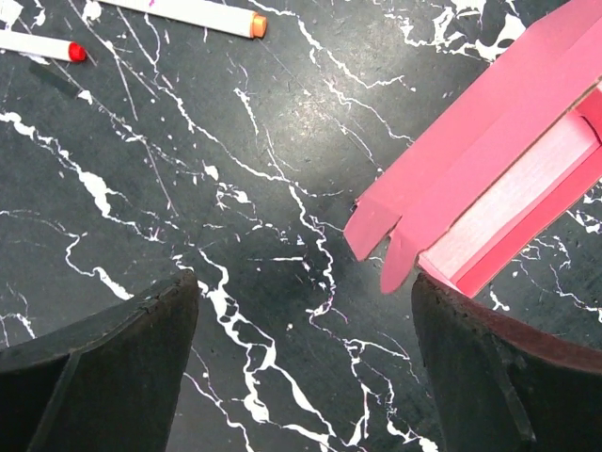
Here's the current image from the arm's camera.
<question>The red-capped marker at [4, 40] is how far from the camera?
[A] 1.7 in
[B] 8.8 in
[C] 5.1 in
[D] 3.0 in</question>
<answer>[B]</answer>
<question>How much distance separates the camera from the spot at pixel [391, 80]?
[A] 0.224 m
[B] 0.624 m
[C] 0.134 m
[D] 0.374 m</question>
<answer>[A]</answer>
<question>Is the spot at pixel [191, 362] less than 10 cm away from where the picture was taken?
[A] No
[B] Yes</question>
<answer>[A]</answer>
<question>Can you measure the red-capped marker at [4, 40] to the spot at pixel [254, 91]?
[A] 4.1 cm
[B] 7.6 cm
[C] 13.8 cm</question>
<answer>[C]</answer>
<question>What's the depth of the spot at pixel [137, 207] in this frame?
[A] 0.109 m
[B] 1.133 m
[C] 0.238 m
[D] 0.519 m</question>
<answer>[C]</answer>
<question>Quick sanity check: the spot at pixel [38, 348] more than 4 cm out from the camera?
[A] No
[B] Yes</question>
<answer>[B]</answer>
